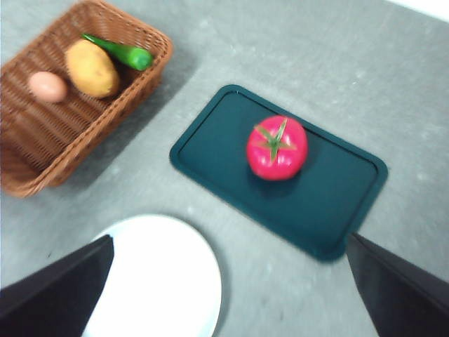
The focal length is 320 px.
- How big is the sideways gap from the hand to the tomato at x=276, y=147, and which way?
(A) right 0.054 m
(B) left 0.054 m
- (A) right 0.054 m
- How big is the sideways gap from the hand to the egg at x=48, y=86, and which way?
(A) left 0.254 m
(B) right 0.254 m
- (A) left 0.254 m
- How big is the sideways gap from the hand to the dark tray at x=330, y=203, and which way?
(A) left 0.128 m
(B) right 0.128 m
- (B) right 0.128 m
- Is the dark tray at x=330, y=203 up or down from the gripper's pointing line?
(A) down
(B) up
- (A) down
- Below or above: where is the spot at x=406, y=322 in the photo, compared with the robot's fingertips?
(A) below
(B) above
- (A) below
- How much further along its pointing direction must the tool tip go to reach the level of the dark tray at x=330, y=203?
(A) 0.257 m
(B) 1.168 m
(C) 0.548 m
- (A) 0.257 m
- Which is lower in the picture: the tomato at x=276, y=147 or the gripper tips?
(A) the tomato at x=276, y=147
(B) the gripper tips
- (B) the gripper tips
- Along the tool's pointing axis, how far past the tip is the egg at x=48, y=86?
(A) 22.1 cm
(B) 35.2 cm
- (B) 35.2 cm
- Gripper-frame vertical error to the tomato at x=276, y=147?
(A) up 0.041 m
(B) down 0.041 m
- (B) down 0.041 m
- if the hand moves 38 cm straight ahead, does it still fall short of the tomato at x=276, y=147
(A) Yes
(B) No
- (B) No
